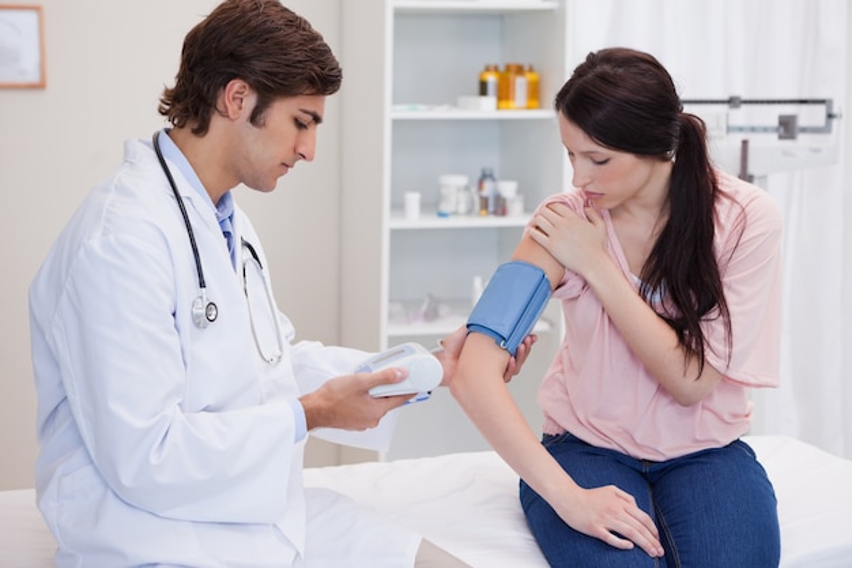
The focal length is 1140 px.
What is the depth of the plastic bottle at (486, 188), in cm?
321.5
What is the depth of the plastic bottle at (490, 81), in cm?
316.2
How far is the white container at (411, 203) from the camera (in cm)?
310.0
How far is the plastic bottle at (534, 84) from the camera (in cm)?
318.6
